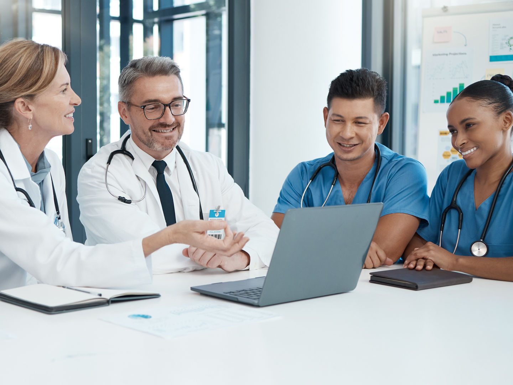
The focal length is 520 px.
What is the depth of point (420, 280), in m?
1.434
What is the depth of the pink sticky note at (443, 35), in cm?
320.3
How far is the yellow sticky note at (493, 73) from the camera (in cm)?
309.4
